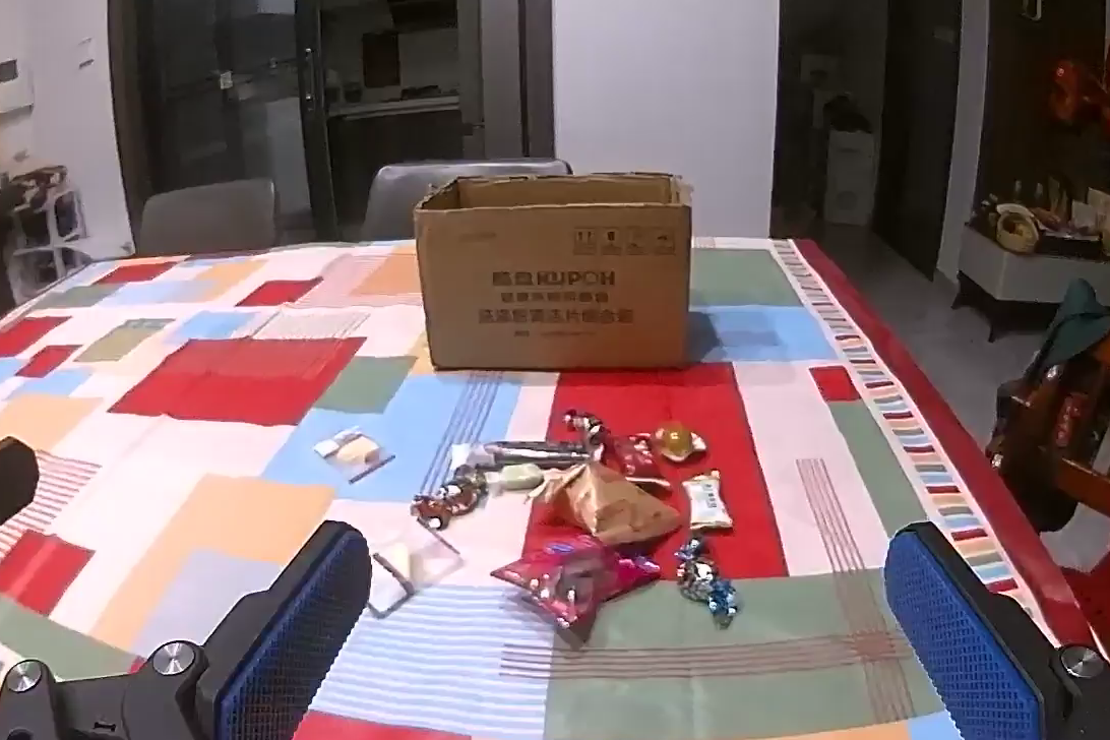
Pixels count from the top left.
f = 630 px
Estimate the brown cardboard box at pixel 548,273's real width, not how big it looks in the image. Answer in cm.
In reality, the brown cardboard box at pixel 548,273 is 22.9 cm wide.

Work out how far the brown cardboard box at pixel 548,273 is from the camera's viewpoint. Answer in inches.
The distance from the camera to the brown cardboard box at pixel 548,273 is 20.4 in.

